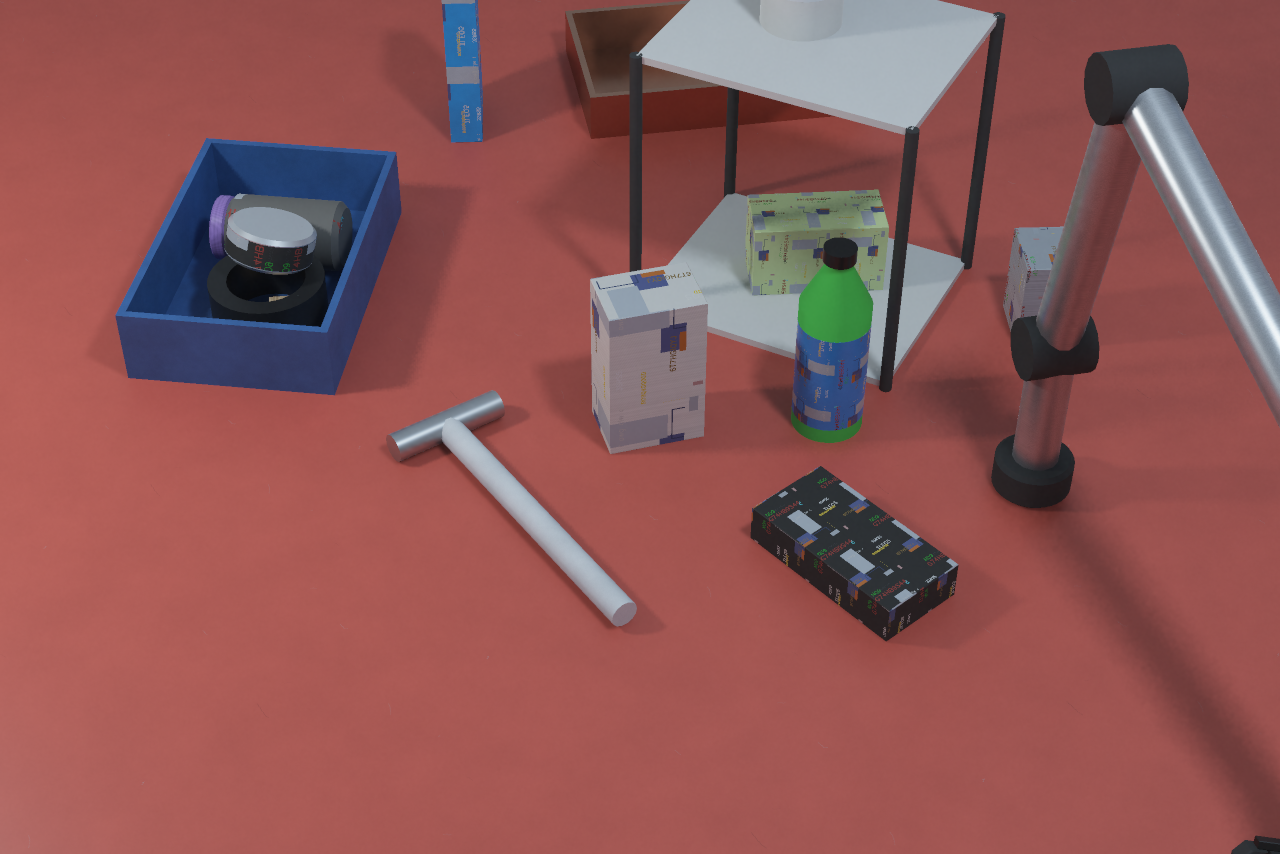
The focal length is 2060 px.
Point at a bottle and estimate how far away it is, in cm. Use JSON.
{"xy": [832, 348], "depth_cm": 181.4}
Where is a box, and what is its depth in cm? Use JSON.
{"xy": [854, 552], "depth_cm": 172.7}
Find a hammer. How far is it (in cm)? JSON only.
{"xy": [511, 495], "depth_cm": 179.7}
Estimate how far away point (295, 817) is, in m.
1.56
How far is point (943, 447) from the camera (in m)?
1.88
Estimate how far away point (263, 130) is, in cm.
227.7
